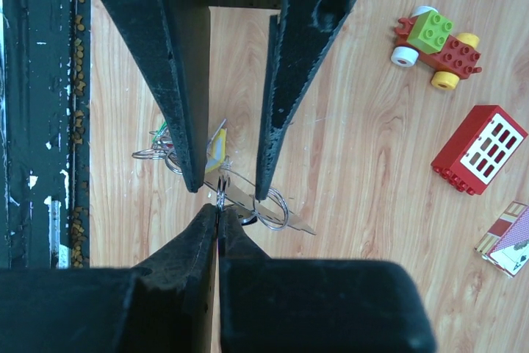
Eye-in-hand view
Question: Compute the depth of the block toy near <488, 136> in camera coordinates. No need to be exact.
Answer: roughly 39cm

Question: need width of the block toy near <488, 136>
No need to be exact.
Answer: roughly 7cm

